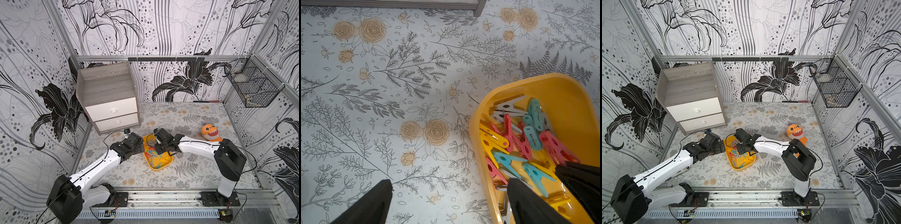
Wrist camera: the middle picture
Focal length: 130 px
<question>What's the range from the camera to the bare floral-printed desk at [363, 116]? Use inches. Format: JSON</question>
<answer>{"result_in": 7.2}</answer>
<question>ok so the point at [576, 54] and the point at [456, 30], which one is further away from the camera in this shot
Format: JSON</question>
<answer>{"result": "point at [576, 54]"}</answer>
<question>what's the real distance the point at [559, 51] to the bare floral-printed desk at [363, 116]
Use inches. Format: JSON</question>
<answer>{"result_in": 14.4}</answer>
